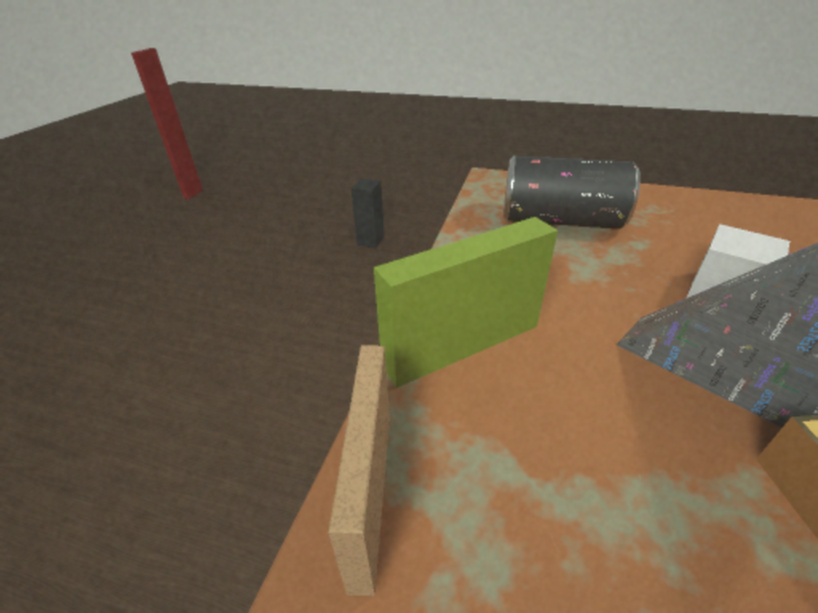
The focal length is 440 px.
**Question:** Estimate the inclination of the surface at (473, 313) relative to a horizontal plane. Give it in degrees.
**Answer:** 90°

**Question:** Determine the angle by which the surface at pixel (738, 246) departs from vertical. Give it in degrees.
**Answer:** 90°

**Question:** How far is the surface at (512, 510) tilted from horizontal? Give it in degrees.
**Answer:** 0°

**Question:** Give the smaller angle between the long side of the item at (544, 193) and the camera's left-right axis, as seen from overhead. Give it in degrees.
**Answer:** 11°

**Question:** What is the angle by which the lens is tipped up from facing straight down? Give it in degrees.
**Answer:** 51°

